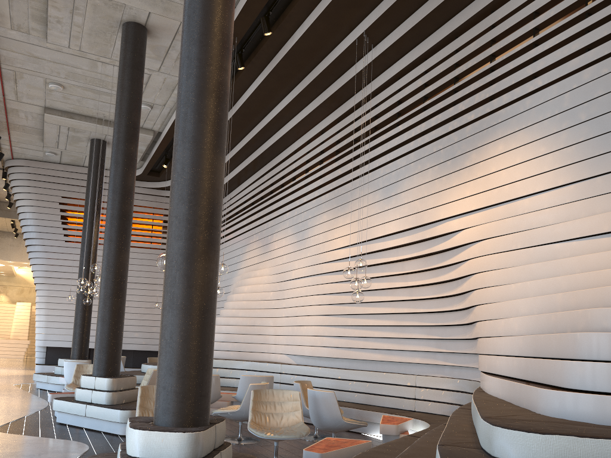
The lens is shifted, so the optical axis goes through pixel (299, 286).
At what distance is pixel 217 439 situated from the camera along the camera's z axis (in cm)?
365

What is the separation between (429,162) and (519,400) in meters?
3.85

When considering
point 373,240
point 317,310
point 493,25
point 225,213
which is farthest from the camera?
point 225,213

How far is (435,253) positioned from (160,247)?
10.8m

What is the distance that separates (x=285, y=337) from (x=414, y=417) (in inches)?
145

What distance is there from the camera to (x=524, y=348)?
14.2 ft

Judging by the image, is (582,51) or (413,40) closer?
(582,51)

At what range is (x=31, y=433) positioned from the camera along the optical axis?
677 centimetres

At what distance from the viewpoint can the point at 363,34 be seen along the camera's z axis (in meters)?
7.29

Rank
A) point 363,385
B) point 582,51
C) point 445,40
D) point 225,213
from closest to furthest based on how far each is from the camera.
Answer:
point 582,51, point 445,40, point 363,385, point 225,213

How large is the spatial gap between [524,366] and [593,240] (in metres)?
1.41

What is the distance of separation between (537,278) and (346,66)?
483 centimetres

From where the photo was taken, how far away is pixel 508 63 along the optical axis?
5699 mm

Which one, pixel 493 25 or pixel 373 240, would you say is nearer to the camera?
pixel 493 25

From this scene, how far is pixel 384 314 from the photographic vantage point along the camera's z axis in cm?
802

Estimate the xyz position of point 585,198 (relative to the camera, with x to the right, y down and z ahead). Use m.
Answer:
(2.59, -0.79, 4.75)

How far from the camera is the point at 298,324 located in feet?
31.9

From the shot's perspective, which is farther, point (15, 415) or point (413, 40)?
point (15, 415)

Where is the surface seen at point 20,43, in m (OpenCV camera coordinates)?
(-4.73, -4.11, 8.93)

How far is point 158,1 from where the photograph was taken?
7.43 m

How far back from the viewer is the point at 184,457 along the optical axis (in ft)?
10.6

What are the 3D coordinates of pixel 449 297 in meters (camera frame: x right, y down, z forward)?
(1.98, 0.15, 6.98)

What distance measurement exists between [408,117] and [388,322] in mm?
2975
